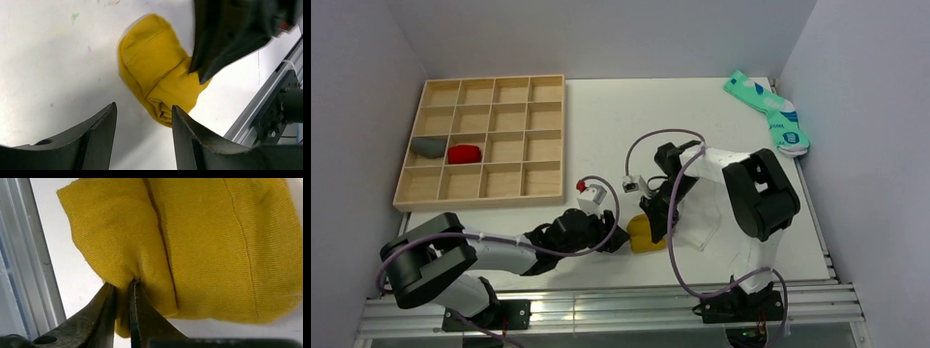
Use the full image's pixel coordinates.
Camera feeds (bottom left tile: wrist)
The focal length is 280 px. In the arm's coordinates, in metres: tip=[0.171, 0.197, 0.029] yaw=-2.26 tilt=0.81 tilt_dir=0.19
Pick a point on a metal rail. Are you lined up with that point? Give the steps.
Metal rail: pixel (7, 226)
Spot straight below the gripper: (149, 272)
Offset right in the picture ≈ -0.165 m
Offset up in the picture ≈ -0.003 m
Picture right, in the arm's axes = (cos(yaw), sin(yaw)) = (cos(-2.26), sin(-2.26)) = (-0.636, -0.772)
Picture up, in the arm's axes = (-sin(yaw), cos(yaw)) = (0.772, -0.636)
Move = offset right × picture right + offset up × picture up = -0.165 × (-0.636, -0.772) + (-0.003) × (0.772, -0.636) = (0.103, 0.129) m
Target = tip + move = (0.171, 0.197) + (0.103, 0.129) = (0.274, 0.326) m
Distance to move = √(0.103² + 0.129²) = 0.165 m
Lined up (within 0.02 m)? 0.165 ≥ 0.02, so no
